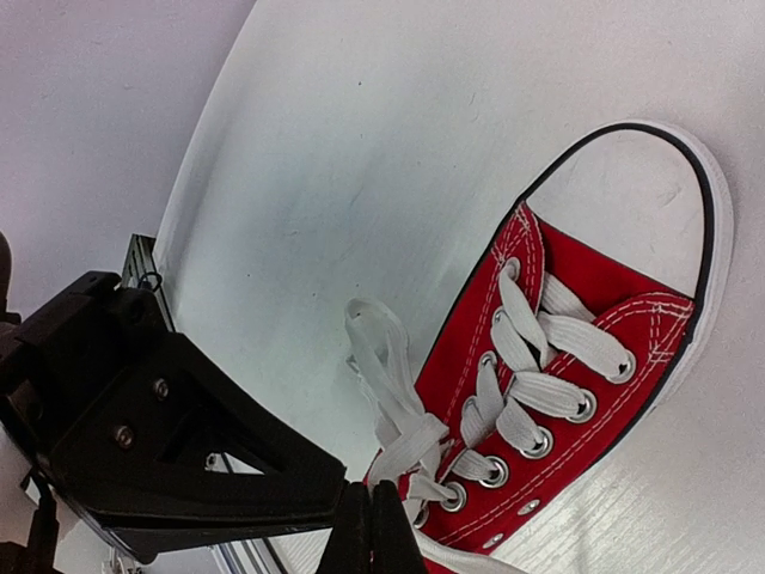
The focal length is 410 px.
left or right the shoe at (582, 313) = Right
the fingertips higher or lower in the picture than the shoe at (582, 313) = Lower
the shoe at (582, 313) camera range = 4 inches
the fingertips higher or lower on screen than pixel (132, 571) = Higher
